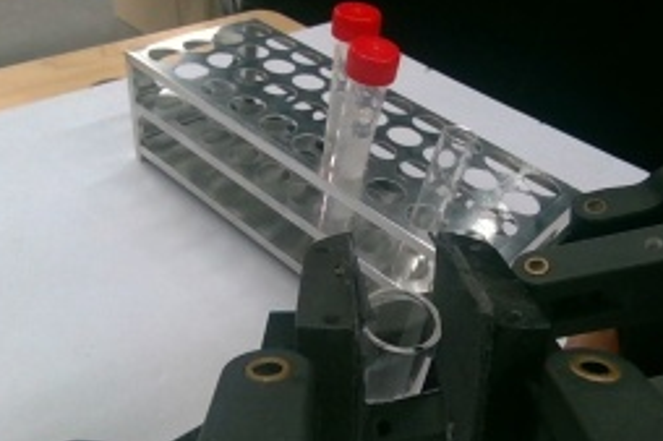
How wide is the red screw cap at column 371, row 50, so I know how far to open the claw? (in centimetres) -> 1.9
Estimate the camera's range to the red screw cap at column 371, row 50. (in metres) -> 0.219
